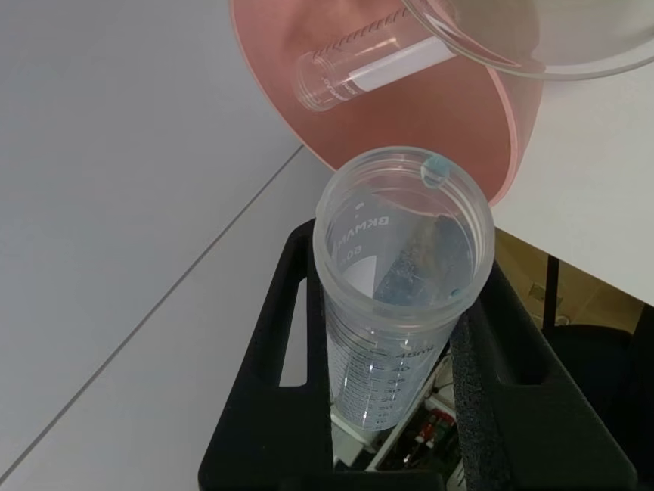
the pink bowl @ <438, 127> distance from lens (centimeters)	27
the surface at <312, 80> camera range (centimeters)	25
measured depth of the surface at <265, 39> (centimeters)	25
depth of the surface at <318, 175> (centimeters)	49
